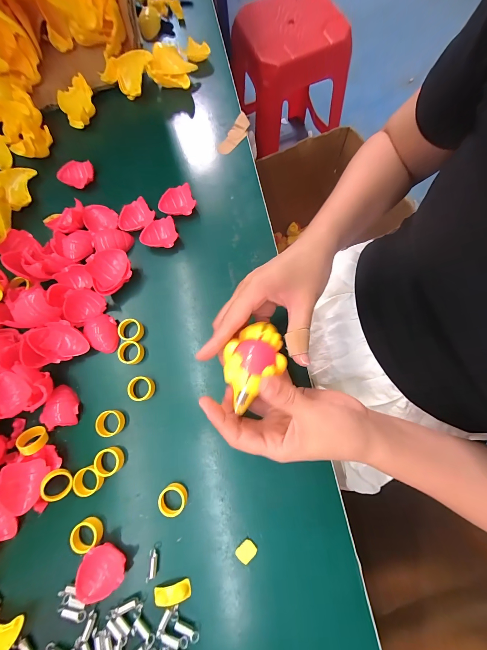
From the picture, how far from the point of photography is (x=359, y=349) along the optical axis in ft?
1.09

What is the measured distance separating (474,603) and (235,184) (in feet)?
2.18

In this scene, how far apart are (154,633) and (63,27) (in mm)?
718

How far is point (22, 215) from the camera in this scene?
0.34m

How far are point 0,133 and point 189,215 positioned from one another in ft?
1.05

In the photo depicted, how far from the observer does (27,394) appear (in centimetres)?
26.9

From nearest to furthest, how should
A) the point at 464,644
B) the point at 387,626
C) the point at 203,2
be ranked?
the point at 464,644
the point at 387,626
the point at 203,2

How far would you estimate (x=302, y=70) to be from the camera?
78.9cm

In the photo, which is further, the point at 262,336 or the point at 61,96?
the point at 61,96

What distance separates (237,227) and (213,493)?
0.966 ft

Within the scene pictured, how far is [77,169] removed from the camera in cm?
33.4

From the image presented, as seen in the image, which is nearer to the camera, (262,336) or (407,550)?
(262,336)

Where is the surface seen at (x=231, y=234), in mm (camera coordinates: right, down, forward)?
(-15, -112, 315)

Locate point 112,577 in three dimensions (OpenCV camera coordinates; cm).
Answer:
(-11.9, 22.9, 23.1)

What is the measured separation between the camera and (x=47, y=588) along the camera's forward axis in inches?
9.48

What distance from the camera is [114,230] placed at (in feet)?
1.02

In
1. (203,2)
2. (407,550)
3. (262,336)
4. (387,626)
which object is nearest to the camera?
(262,336)

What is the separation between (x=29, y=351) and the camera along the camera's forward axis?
0.27 meters

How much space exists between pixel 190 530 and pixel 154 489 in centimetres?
5.1

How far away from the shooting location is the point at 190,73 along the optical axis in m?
0.37

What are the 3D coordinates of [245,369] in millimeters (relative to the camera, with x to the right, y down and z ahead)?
(2, 33, 188)

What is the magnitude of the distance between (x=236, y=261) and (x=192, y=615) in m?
0.35

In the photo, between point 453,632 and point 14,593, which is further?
point 453,632
